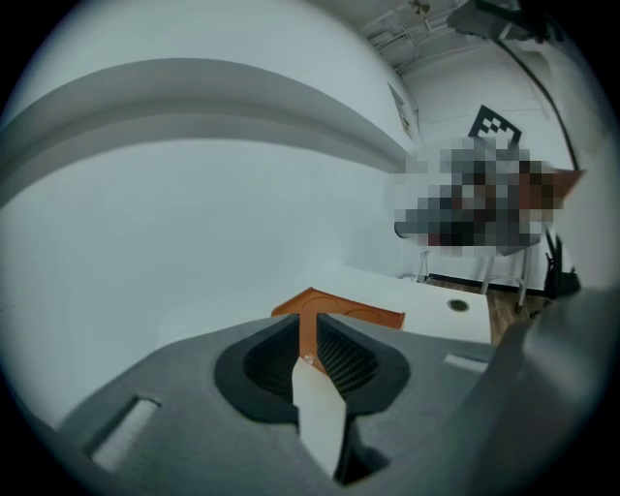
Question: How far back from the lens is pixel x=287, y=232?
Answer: Looks like 20.9 in.

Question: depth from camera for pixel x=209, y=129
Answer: About 12.5 in.

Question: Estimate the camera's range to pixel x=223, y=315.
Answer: Pixel x=223, y=315 sits about 16.1 in away.

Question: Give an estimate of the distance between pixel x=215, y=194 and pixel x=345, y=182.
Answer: Estimated: 23.1 in.

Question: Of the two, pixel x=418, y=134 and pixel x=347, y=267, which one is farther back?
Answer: Pixel x=418, y=134 lies farther out.

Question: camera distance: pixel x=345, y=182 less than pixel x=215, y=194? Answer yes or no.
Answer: No

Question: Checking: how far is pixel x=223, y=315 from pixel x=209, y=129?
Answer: roughly 23.2 in

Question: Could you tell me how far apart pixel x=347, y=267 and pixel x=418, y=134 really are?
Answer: I get 75.6 in.

